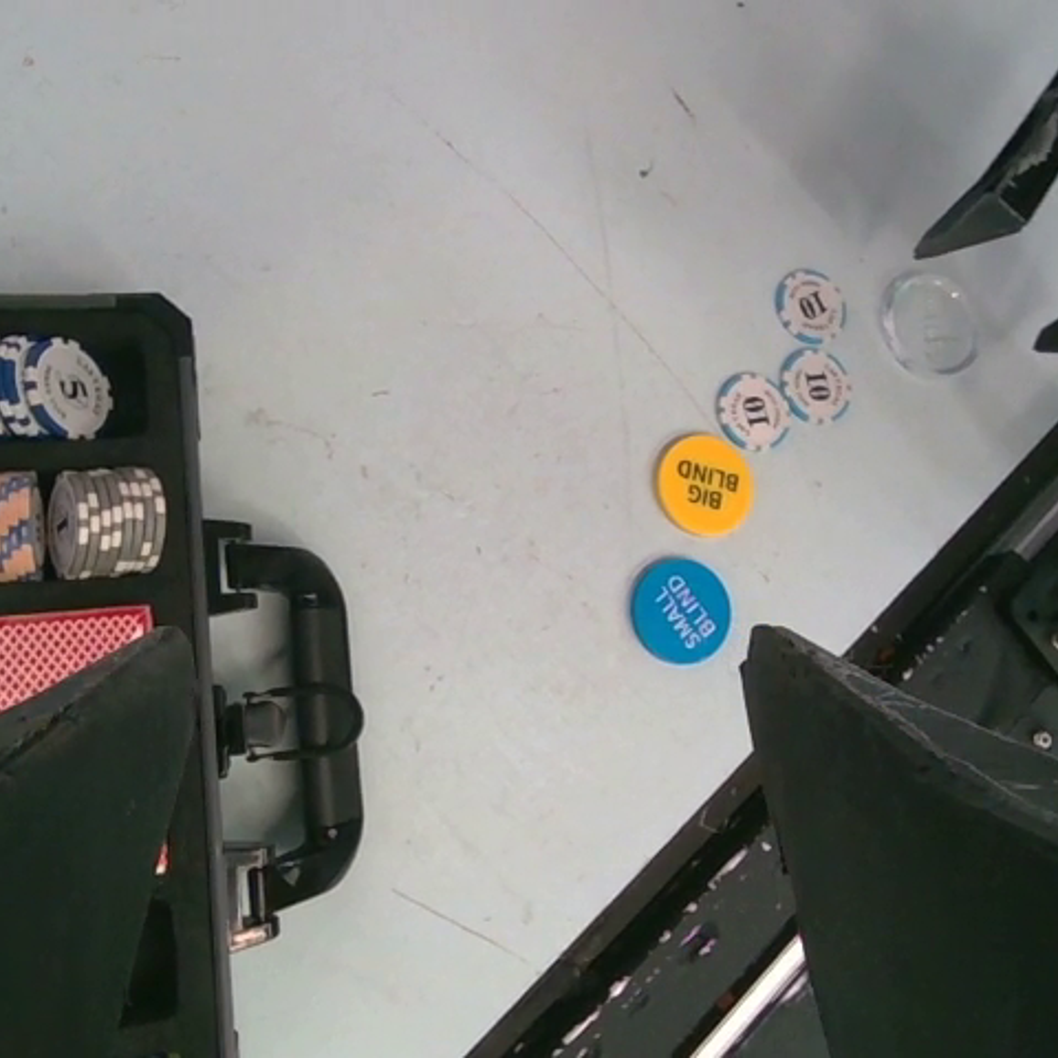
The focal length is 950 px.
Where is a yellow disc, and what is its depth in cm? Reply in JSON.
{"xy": [708, 490], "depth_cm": 46.3}
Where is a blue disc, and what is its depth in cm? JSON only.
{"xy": [682, 600], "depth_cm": 45.1}
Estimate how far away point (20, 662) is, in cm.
32.4
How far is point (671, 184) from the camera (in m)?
0.49
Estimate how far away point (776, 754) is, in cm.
13.4
